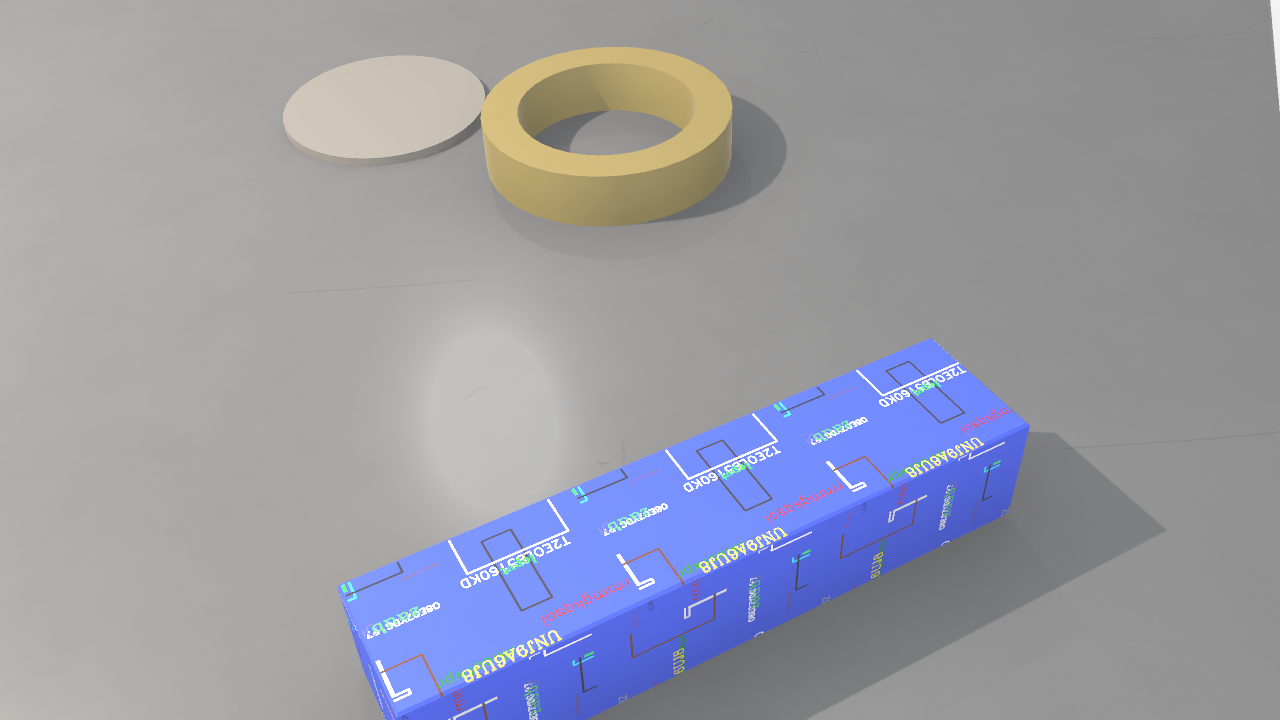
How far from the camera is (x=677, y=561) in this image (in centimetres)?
32.3

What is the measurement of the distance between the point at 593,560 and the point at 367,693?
7.7cm

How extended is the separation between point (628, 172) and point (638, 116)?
86mm

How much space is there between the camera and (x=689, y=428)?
415mm

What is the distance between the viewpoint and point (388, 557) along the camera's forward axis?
378mm

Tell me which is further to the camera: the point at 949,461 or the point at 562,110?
the point at 562,110

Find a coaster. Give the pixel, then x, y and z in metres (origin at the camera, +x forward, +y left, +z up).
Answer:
(384, 110), at (0.570, 0.118, 0.115)

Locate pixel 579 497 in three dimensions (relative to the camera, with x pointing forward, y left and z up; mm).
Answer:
(340, 17, -38)

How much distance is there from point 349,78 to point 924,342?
33.5 cm

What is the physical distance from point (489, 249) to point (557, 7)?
212 millimetres

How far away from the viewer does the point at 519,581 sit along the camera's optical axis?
12.58 inches

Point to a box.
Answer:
[688,547]

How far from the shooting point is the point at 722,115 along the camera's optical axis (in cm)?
51.8

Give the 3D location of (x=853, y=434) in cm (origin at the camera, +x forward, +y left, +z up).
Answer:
(35.5, -6.1, -2.1)

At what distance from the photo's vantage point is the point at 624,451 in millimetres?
408

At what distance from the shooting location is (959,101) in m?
0.57

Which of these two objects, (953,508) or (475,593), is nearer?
(475,593)

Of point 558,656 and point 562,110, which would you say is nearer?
point 558,656

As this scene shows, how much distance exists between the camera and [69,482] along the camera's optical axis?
0.41 m
